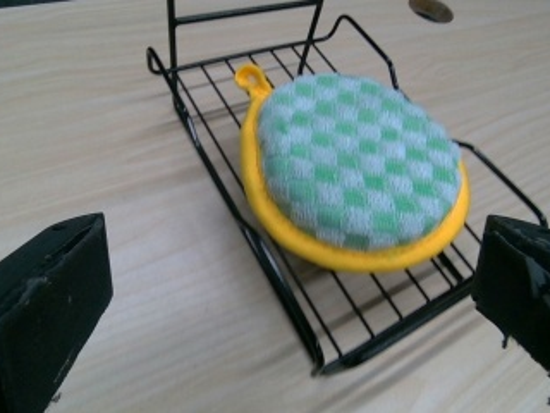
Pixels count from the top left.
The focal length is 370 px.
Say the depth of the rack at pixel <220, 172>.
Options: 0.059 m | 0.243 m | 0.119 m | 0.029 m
0.243 m
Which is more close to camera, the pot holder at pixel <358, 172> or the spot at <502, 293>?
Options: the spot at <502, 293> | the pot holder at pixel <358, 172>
the spot at <502, 293>
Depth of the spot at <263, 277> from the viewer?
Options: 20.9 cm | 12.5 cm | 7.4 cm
20.9 cm
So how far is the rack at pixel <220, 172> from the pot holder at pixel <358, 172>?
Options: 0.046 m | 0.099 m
0.099 m
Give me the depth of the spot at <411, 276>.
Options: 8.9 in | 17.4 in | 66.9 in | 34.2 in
8.9 in
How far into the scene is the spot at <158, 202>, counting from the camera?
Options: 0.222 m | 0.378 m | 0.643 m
0.222 m
